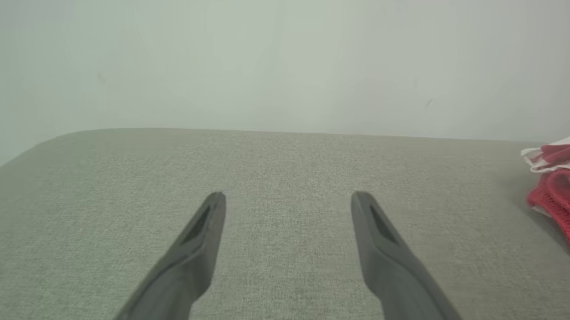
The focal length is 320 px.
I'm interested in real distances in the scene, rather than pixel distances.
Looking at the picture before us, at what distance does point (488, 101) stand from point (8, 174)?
73.9 centimetres

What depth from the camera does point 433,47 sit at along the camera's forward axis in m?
0.550

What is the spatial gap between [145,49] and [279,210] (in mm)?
437

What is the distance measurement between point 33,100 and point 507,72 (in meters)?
0.872

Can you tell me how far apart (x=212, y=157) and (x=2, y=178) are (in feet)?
0.745

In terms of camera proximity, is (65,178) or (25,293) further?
(65,178)

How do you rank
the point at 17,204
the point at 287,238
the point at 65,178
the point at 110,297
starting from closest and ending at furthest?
the point at 110,297, the point at 287,238, the point at 17,204, the point at 65,178

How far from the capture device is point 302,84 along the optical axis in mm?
578

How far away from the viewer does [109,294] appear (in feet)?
0.631

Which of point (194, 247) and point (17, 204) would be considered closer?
point (194, 247)

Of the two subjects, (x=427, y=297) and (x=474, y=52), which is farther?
(x=474, y=52)

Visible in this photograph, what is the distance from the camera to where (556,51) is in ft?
1.799

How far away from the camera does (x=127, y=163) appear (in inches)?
13.47

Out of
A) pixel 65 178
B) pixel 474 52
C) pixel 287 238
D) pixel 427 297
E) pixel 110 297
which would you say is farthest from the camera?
pixel 474 52

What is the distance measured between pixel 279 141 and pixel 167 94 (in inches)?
11.73

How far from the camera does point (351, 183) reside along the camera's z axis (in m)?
0.304

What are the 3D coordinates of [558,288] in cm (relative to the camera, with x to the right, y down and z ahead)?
(18.9, 8.7, 20.1)

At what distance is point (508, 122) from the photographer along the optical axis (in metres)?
0.605

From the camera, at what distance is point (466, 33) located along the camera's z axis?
540 mm

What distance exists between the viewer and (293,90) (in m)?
0.582

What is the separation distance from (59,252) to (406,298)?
253 mm

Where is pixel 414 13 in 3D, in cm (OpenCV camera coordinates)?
(20.9, -23.6, 52.8)

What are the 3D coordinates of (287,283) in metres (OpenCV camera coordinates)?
(0.002, 0.082, 0.201)
